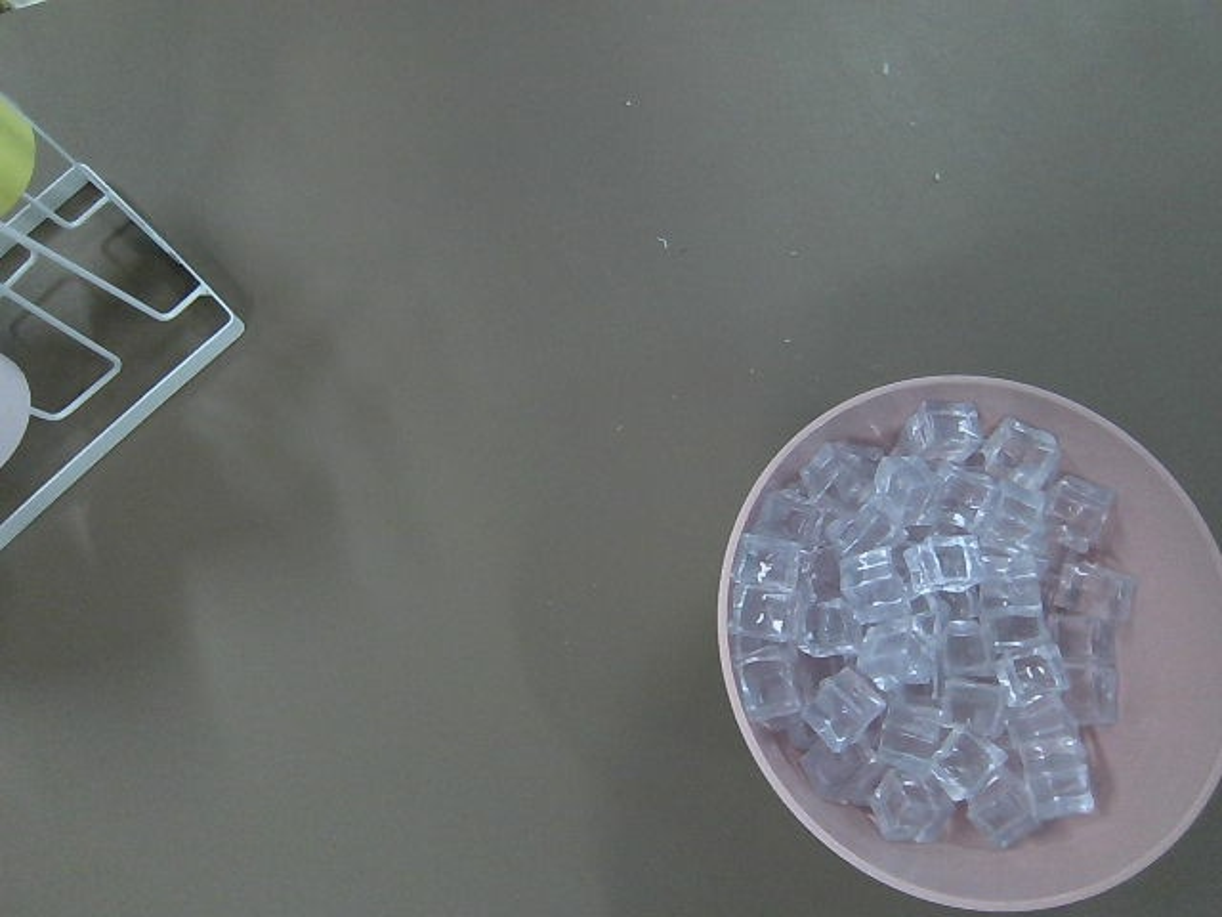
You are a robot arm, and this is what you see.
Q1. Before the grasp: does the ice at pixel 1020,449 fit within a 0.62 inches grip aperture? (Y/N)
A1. N

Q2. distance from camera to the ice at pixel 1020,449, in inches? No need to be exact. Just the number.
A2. 15

